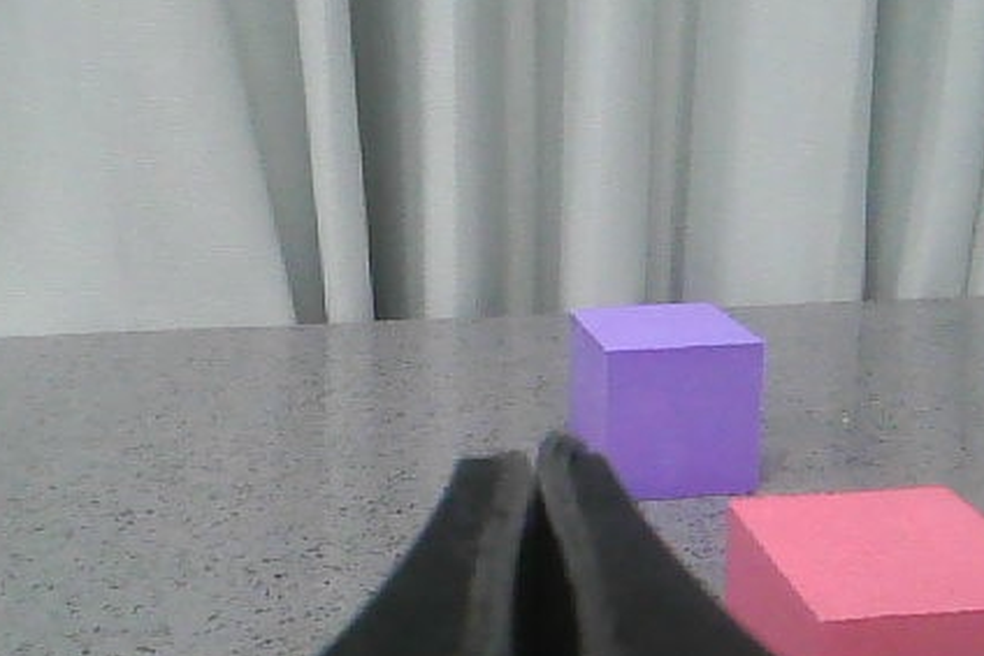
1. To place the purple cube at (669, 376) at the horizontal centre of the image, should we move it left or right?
left
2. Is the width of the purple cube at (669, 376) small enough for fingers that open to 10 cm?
yes
